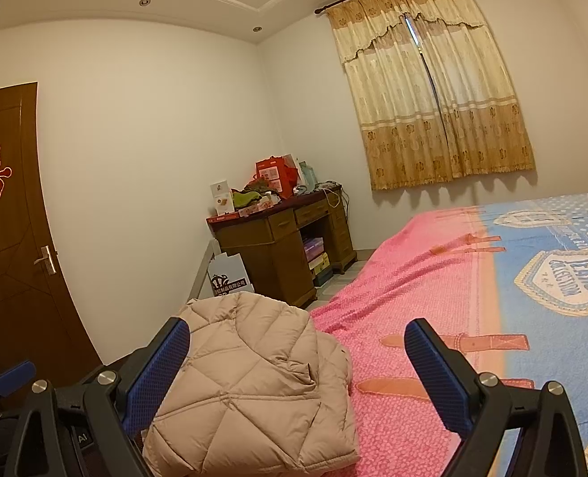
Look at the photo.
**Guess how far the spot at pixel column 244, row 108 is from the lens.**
roughly 8 ft

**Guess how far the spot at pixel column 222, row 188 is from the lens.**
roughly 6 ft

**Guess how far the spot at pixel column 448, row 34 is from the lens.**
roughly 5 ft

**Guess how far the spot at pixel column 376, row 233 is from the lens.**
roughly 8 ft

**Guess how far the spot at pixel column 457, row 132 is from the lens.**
roughly 6 ft

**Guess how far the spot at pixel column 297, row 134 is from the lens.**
roughly 8 ft

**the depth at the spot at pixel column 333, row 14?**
roughly 6 ft

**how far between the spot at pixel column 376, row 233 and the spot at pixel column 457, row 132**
roughly 4 ft

